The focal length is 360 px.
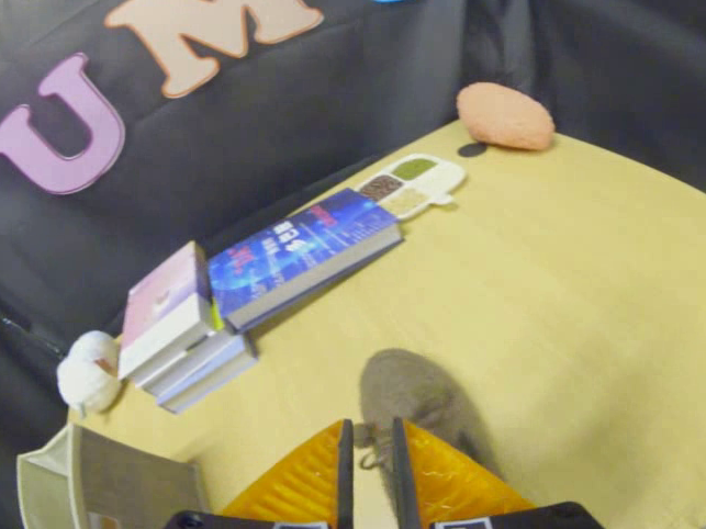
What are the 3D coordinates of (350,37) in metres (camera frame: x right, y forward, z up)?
(-0.014, 0.653, 0.584)

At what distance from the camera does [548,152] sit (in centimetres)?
53.5

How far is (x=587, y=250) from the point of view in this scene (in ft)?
1.18

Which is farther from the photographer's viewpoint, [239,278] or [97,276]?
[97,276]

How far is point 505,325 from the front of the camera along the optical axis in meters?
0.34

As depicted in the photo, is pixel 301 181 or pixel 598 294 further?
pixel 301 181

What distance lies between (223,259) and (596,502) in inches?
23.50

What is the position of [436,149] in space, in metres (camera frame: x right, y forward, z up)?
(0.165, 0.682, 0.269)

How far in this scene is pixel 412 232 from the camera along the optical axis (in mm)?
511

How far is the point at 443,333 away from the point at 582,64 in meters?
0.78

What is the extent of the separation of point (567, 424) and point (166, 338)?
455mm

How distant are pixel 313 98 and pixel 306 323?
0.58 m

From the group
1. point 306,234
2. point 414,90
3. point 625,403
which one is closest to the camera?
point 625,403

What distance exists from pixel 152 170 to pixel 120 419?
1.897ft

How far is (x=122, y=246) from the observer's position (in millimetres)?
737

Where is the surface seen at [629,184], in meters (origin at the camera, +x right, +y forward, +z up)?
(0.402, 0.405, 0.147)

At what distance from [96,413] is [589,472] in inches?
30.68

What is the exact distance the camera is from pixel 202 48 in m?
0.57

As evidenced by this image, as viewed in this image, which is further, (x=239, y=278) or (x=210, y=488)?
(x=239, y=278)

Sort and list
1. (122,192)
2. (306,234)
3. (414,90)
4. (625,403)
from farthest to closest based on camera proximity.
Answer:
(414,90), (122,192), (306,234), (625,403)

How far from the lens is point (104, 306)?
77.7cm

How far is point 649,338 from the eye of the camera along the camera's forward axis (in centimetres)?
25.1

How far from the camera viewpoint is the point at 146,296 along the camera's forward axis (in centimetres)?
52.9
